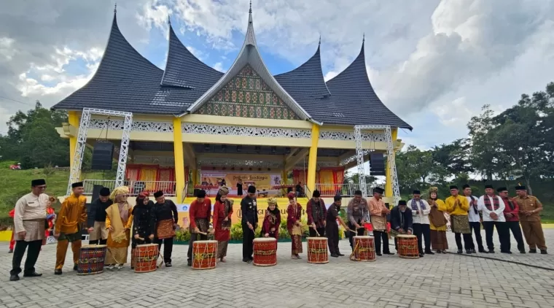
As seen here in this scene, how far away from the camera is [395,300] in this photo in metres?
3.18

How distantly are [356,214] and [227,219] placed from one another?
2.89 metres

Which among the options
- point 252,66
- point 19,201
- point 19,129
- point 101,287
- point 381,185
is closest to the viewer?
point 101,287

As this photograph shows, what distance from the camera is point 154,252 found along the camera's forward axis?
5102mm

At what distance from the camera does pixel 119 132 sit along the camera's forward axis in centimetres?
1299

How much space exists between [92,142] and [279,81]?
34.4 feet

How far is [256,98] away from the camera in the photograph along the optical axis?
48.4 feet

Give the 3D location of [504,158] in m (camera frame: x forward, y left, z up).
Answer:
(33.34, -25.80, -0.54)

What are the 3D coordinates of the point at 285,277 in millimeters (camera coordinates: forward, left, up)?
(4375, -125, -1836)

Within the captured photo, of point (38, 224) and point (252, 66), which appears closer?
point (38, 224)

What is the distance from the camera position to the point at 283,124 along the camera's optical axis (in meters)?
14.5

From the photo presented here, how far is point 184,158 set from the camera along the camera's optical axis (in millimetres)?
18203

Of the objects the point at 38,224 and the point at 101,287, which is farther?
the point at 38,224

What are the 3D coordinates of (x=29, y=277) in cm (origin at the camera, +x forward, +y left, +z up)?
(471, 396, -198)

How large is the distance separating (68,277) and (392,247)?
7.63 metres

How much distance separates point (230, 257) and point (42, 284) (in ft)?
11.6

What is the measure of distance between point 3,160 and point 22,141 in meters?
4.42

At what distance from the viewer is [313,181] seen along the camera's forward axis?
14.7 metres

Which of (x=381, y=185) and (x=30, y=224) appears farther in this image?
(x=381, y=185)

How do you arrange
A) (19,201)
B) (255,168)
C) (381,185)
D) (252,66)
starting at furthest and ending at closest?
(381,185) → (255,168) → (252,66) → (19,201)

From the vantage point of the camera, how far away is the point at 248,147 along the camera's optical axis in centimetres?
1842

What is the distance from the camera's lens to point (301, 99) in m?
16.2

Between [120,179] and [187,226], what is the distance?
3514 millimetres
